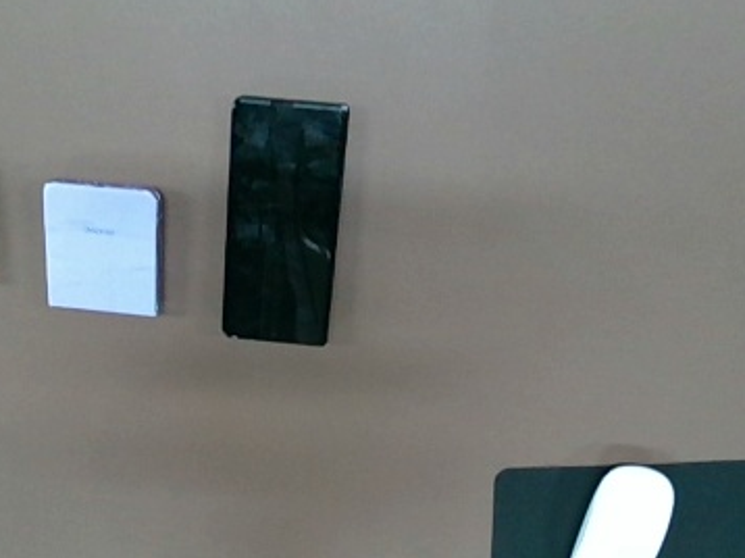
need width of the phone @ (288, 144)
7.1 centimeters
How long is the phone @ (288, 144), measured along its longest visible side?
15.5 centimeters
